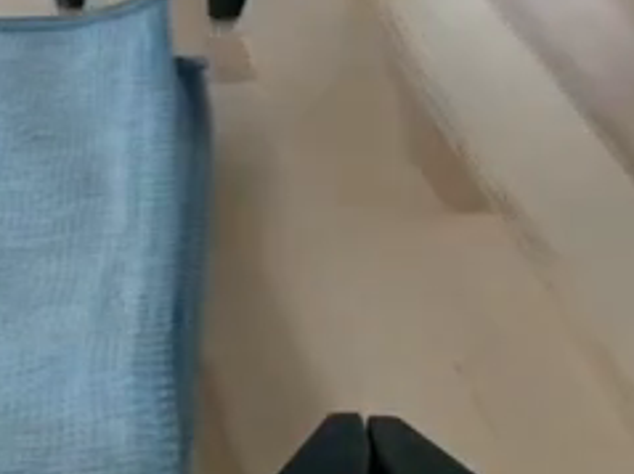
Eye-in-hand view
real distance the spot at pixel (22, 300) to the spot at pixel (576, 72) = 0.179 m
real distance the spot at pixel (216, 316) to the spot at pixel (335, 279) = 0.029 m
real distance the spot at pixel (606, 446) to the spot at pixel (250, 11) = 0.169 m
